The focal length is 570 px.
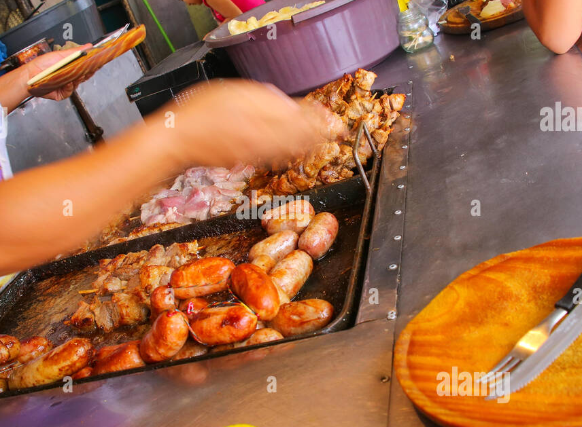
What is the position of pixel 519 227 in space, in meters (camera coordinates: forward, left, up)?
(1.73, -0.69, -0.04)

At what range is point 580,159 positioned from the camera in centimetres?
196

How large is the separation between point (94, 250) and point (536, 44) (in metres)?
2.67

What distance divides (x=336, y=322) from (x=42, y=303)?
1.82 metres

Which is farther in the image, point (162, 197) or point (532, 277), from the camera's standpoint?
point (162, 197)

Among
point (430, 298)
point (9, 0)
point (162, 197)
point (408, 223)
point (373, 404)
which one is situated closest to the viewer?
point (373, 404)

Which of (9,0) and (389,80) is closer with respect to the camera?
(389,80)

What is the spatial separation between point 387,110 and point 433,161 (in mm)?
680

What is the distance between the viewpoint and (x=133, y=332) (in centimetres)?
230

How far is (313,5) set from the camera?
12.5 feet

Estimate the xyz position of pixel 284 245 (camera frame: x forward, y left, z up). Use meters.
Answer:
(2.28, 0.03, -0.13)

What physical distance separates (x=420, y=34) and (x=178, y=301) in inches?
104

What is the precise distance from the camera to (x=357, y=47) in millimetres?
3687

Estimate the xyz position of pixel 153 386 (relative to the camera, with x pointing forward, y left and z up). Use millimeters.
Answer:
(1634, 405, -512)

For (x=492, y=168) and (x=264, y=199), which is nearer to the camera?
(x=492, y=168)

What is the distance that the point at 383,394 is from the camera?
1.30 meters

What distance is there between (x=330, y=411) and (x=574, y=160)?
1269 millimetres

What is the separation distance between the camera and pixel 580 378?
107 centimetres

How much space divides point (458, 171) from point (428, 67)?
154 centimetres

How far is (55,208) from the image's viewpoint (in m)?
1.39

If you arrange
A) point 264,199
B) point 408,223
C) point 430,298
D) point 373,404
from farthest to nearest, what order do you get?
point 264,199, point 408,223, point 430,298, point 373,404

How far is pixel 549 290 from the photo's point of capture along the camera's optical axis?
1325 mm

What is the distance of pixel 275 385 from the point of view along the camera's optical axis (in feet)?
4.79
